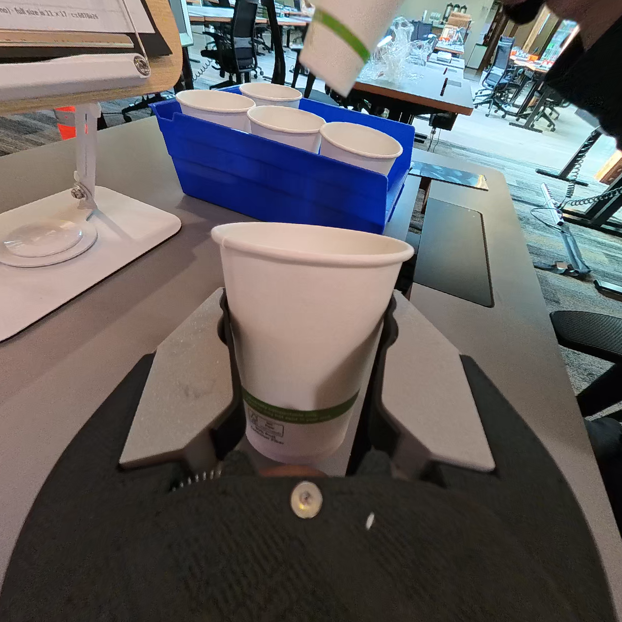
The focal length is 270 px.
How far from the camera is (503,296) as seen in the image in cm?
32.5

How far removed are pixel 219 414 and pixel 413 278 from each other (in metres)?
0.304

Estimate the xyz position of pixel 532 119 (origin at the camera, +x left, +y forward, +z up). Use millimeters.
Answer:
(-3751, 4602, 3250)

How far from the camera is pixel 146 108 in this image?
271.9cm

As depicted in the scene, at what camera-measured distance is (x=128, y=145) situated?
18.20 inches

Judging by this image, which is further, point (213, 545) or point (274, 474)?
point (274, 474)

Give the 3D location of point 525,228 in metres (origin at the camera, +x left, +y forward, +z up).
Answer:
(-1.744, 2.202, 0.672)

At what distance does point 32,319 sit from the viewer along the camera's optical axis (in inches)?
8.51

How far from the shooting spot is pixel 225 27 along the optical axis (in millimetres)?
3033

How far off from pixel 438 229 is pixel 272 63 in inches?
249.49

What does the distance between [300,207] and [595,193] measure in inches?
167.82

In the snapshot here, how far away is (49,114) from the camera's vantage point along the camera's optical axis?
7.911 ft

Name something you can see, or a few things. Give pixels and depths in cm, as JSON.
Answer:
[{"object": "upright white cup", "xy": [311, 322], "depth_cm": 9.5}]

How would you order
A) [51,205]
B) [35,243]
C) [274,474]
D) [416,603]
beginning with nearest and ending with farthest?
[416,603], [274,474], [35,243], [51,205]

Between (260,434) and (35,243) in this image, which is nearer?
(260,434)

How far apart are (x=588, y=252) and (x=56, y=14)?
116.30 inches

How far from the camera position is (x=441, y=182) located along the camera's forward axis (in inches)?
21.48

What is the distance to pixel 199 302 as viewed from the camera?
0.838 feet
